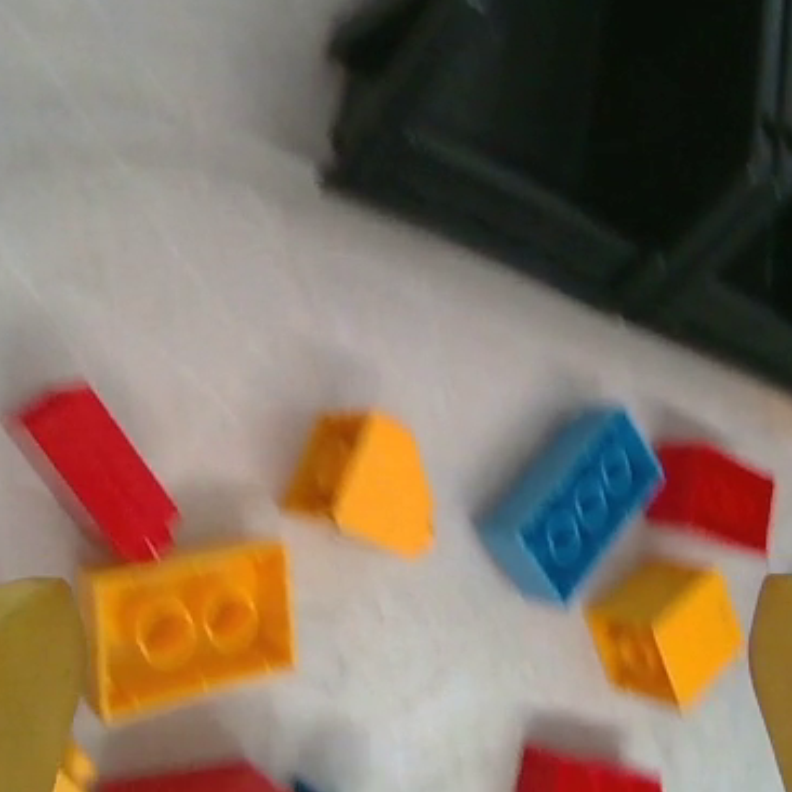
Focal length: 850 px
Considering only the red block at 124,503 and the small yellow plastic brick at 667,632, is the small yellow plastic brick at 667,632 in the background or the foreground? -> The background.
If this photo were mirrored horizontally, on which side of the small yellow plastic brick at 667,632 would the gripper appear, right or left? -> Right.
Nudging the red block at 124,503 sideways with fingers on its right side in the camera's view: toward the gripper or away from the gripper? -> Away from the gripper.
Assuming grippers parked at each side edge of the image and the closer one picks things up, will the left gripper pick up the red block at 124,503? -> Yes.
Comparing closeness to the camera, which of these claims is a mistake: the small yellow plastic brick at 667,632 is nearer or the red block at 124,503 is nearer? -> The small yellow plastic brick is nearer.
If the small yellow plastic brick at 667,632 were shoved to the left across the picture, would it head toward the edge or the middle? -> The middle.
